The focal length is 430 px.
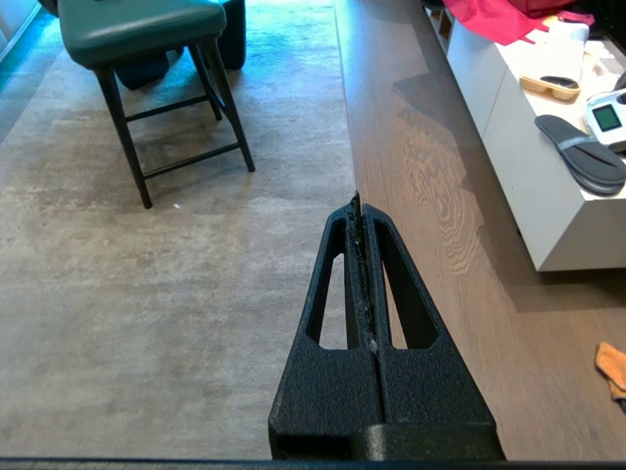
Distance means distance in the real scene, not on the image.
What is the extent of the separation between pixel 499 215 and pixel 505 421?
0.700 m

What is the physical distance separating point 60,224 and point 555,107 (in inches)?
64.64

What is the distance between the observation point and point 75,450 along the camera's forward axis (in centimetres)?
103.2

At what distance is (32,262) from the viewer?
1.412 m

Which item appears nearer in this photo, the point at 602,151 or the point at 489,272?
the point at 602,151

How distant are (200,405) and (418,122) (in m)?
1.368

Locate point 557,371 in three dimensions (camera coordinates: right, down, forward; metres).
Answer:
(0.660, 0.367, 1.111)

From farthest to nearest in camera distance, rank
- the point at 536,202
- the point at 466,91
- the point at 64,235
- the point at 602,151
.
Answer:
the point at 466,91, the point at 64,235, the point at 536,202, the point at 602,151

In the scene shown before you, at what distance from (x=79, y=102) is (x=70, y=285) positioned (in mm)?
1051

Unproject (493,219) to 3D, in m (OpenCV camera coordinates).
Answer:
(0.627, -0.053, 1.443)

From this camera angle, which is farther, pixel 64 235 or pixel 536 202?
pixel 64 235

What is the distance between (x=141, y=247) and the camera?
1434 millimetres

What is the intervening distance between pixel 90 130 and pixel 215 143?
57.9cm

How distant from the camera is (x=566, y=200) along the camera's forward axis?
1.020 m

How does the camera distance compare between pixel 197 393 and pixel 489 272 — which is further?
pixel 489 272

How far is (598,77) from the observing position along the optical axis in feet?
4.049

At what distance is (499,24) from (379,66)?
2.353 ft

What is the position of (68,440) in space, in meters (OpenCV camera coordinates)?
(-0.618, 0.520, 1.067)

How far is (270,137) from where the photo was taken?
1.763m

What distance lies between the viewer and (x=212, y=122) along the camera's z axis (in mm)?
1837

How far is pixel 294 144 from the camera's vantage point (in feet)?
5.666

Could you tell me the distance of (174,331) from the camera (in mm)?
1234

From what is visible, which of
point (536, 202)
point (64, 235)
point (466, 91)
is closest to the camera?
point (536, 202)
